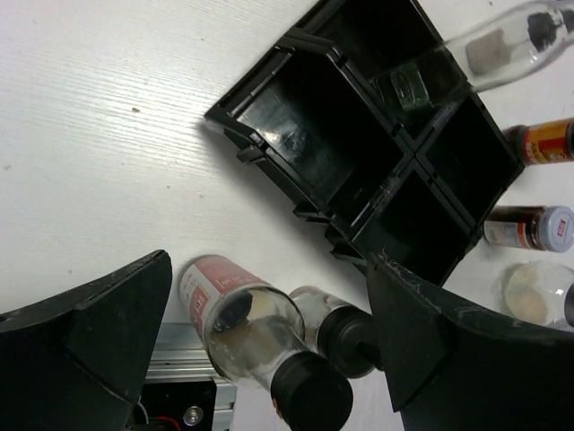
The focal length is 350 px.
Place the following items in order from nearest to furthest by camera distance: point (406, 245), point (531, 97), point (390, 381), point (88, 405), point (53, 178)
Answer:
point (88, 405)
point (390, 381)
point (53, 178)
point (406, 245)
point (531, 97)

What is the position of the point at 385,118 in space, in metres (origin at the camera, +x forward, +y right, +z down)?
(0.355, 0.106, -0.101)

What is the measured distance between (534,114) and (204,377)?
62.5cm

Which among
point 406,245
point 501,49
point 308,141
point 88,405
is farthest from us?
point 406,245

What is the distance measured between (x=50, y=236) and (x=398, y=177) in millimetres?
340

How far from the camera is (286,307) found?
0.220 meters

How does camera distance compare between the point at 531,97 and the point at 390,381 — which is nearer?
the point at 390,381

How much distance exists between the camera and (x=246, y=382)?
19.2cm

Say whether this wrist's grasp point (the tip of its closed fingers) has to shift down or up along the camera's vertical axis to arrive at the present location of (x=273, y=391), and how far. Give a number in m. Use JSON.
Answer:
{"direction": "down", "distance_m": 0.057}

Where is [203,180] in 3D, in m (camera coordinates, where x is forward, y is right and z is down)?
(0.366, -0.080, -0.040)

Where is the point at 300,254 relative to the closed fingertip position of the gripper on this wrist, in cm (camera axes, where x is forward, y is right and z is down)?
(26.2, 2.8, 2.5)

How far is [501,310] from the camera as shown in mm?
550

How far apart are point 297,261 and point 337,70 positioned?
0.209m

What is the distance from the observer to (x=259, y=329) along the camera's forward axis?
0.199 meters

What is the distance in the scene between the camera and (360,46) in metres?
0.425

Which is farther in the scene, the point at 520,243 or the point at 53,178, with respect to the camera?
the point at 520,243

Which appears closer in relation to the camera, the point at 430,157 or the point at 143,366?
the point at 143,366

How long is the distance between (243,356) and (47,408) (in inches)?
4.94

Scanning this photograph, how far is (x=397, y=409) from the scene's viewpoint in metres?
0.109

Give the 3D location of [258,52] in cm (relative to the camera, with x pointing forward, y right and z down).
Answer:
(38.2, -2.3, -18.1)

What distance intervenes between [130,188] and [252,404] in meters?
0.272

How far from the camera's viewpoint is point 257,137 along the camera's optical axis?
30.5 cm

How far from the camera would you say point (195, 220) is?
365 millimetres

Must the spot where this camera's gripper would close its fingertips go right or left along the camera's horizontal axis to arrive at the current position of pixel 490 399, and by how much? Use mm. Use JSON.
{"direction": "right", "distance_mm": 43}

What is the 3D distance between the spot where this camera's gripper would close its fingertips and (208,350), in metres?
0.101

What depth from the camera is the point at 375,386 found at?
458 mm

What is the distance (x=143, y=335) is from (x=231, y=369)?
0.093 m
